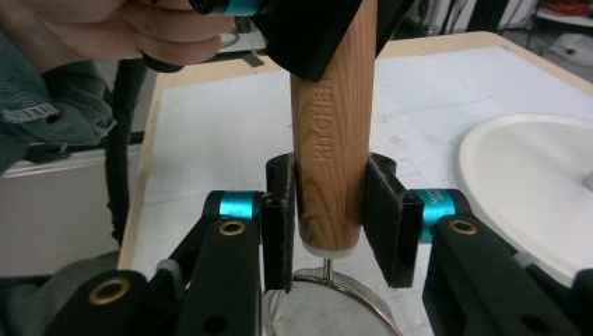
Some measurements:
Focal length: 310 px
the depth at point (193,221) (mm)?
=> 240 mm
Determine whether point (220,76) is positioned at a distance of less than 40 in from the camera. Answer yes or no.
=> yes
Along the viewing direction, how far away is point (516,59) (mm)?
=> 436 mm
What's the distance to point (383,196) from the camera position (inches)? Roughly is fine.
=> 3 in
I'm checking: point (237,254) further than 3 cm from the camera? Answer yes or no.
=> yes
